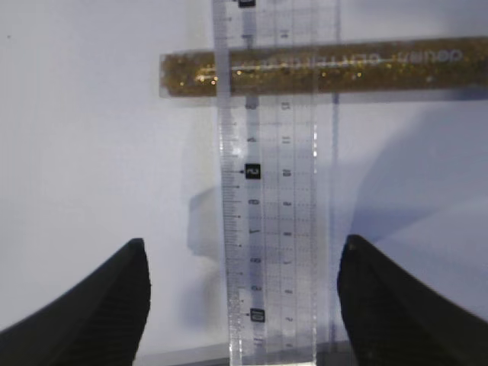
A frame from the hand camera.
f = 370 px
1. Which way is the gold glitter-glue tube from the gripper, left or right? Tell me briefly.
From what I can see, right.
2. What distance along the pointing axis separates the jaws from the ruler? Tell me briefly.
About 0.9 cm.
3. Give me the in-plane correction for aiming the gripper at the ruler. Tell me briefly.
Jog 0.9 cm right and 3.6 cm up.
